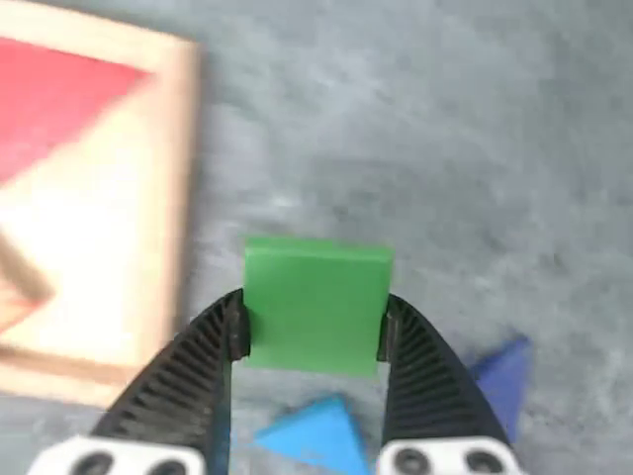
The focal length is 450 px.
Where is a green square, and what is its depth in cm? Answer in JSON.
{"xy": [315, 294], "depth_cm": 12.0}
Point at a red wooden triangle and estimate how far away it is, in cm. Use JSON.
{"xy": [53, 91], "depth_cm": 12.4}
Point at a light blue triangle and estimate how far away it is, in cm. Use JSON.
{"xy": [319, 435], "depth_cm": 16.1}
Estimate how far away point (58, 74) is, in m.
0.122
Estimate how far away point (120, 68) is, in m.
0.122
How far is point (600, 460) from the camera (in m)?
0.177
